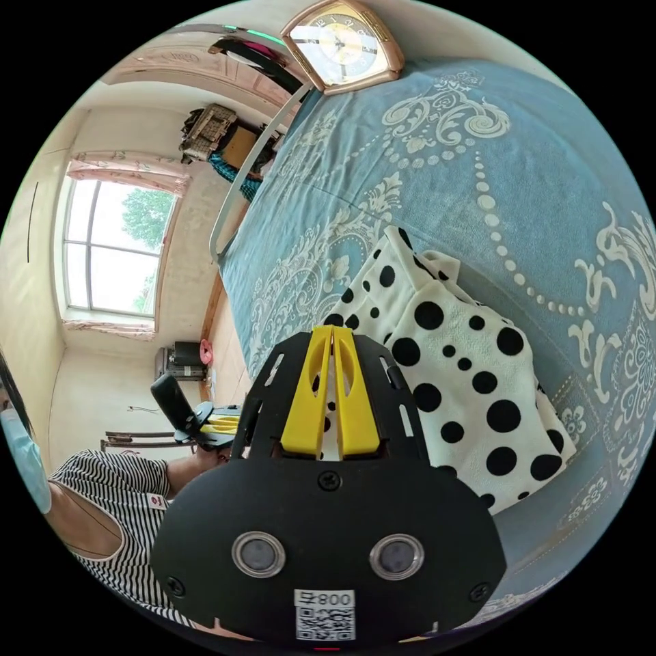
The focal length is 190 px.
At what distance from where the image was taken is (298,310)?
0.951ft

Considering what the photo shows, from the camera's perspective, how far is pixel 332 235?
0.824 ft

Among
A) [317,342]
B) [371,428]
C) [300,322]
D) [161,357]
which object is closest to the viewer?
[371,428]

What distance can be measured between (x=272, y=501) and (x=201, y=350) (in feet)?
11.375

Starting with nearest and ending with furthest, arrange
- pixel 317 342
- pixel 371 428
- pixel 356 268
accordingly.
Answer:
pixel 371 428
pixel 317 342
pixel 356 268

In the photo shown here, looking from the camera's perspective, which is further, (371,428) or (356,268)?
(356,268)

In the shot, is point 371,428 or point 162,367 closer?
point 371,428

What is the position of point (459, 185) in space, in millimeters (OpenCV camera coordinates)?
(132, -148, 131)

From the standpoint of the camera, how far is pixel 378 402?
0.240ft

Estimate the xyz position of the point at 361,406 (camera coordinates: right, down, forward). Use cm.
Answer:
(1.3, 2.9, 7.2)

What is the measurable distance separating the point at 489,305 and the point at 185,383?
154.39 inches

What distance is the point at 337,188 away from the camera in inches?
10.01

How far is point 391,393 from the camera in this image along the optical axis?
76 millimetres

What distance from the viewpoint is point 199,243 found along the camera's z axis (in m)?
2.026

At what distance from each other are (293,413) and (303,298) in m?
0.231

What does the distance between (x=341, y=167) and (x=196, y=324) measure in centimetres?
342.6

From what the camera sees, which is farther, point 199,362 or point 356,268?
point 199,362

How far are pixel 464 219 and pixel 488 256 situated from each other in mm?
44

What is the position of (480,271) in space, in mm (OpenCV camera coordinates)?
(126, -51, 125)

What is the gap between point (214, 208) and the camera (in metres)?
1.828

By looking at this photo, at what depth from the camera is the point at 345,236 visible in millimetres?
235

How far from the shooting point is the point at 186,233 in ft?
6.041

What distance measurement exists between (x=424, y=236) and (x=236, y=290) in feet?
1.642
